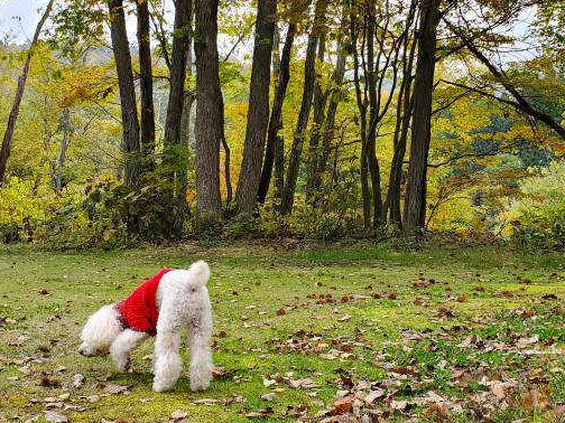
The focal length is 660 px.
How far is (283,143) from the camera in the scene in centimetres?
2301

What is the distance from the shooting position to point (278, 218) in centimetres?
1508

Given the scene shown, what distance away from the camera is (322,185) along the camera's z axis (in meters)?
21.6

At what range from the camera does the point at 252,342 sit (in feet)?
18.0

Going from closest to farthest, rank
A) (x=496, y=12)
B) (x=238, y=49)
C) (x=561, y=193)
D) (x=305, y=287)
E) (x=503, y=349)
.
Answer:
1. (x=503, y=349)
2. (x=305, y=287)
3. (x=496, y=12)
4. (x=561, y=193)
5. (x=238, y=49)

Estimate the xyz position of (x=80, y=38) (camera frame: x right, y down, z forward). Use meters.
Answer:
(-4.69, -4.03, 15.23)

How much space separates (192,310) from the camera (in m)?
4.01

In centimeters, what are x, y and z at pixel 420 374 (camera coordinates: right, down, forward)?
(90, 106, 428)

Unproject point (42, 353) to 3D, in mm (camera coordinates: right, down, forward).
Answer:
(-1791, 1055, 4985)

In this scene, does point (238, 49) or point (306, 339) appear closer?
point (306, 339)

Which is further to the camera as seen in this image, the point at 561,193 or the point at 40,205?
the point at 40,205

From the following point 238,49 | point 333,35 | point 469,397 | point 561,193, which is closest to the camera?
point 469,397

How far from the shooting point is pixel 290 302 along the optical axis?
761 cm

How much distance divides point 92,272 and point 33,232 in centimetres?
814

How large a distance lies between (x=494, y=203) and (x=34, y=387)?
17.2 metres

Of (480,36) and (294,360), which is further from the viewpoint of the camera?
(480,36)

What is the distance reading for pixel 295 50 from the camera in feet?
77.4

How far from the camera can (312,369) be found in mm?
4581

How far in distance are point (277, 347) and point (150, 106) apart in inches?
473

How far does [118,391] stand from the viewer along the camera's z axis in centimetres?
402

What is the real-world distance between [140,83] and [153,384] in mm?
14279

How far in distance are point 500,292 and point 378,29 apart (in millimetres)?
11882

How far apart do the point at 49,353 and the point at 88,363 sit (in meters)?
0.45
